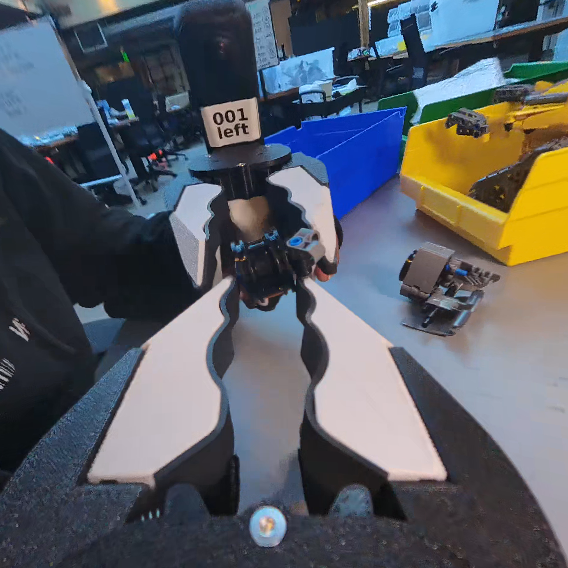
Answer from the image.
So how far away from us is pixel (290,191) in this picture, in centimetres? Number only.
19.0
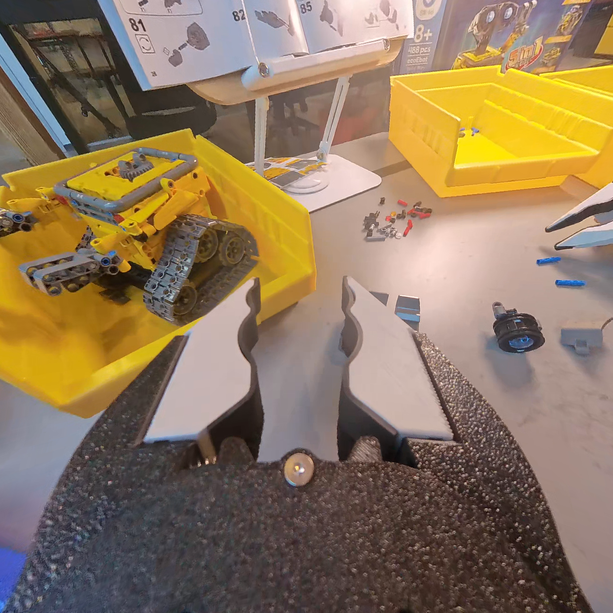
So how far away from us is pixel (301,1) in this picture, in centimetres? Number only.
26.8
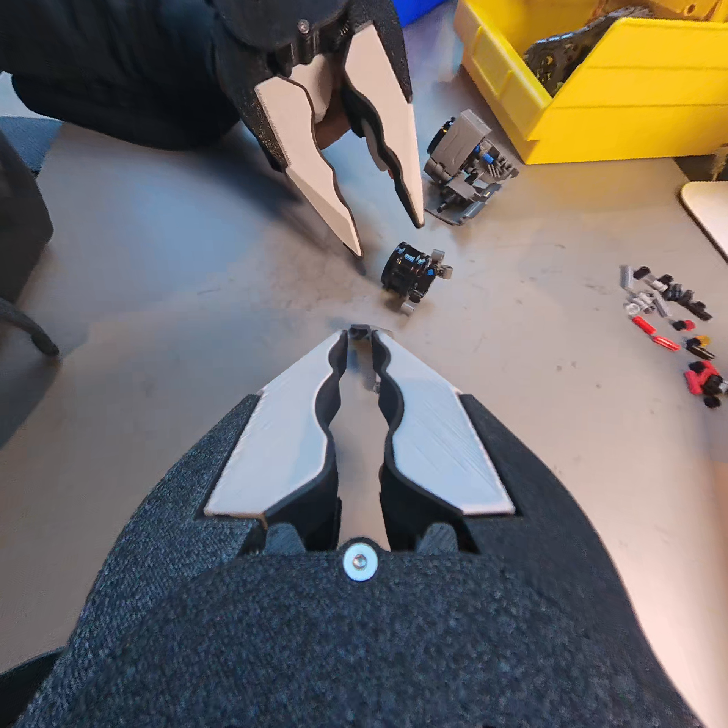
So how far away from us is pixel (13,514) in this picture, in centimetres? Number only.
14.3
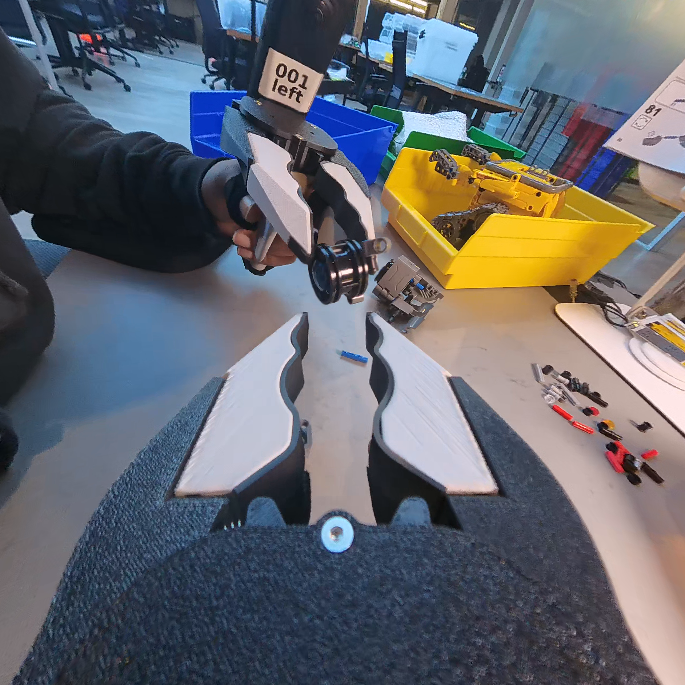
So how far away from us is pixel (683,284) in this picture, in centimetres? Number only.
182.9
